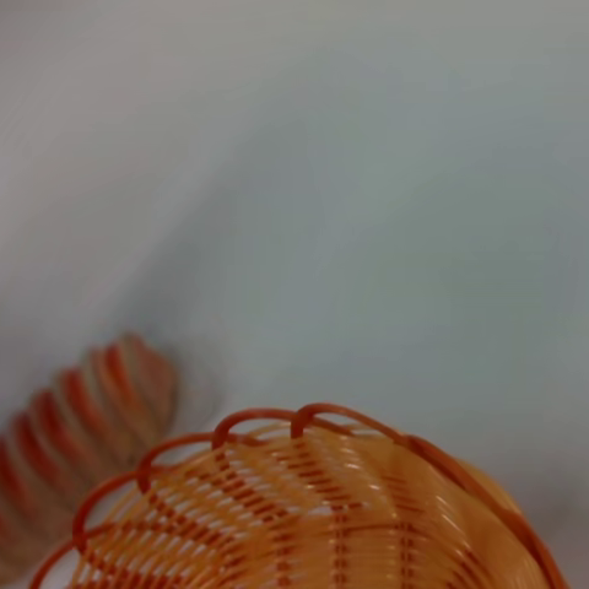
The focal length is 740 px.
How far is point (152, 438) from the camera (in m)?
0.353
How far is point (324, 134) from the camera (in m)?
0.423
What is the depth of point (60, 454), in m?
0.348
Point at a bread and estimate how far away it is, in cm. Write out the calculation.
Location: (80, 435)
Endpoints: (20, 412), (95, 486)
Apparent size = sqrt((95 - 20)^2 + (486 - 412)^2) = 105 px
Actual size ≈ 5.3 cm
Distance = focal length * actual size / apparent size = 740 * 5.3 / 105 = 37.4 cm
